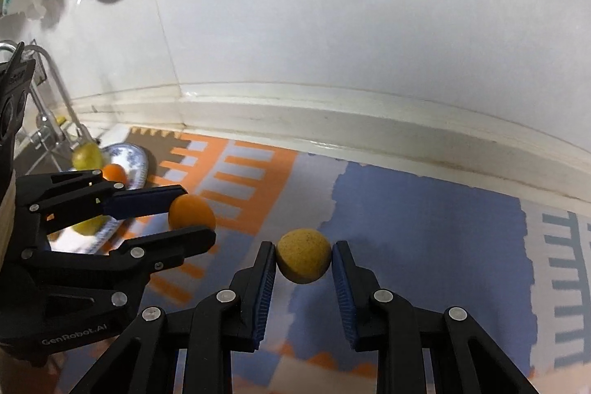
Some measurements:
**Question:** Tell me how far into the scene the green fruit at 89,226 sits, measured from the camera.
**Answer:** approx. 18.2 cm

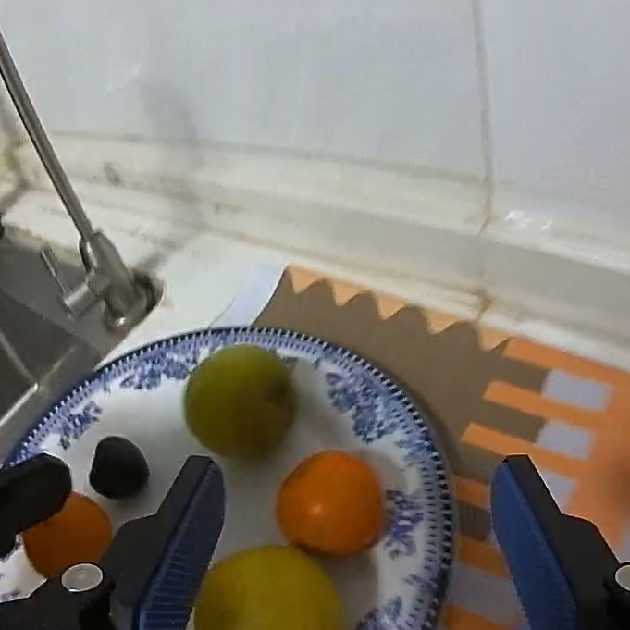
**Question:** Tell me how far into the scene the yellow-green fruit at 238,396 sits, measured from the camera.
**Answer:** approx. 23.0 cm

